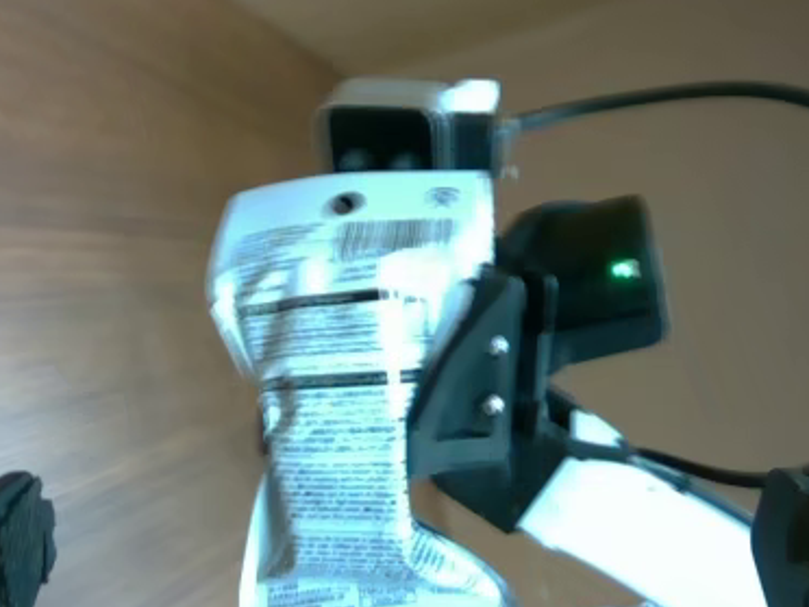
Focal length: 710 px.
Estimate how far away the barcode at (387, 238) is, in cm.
19.1
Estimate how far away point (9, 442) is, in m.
0.345
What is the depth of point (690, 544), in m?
0.308
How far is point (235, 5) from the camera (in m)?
0.698
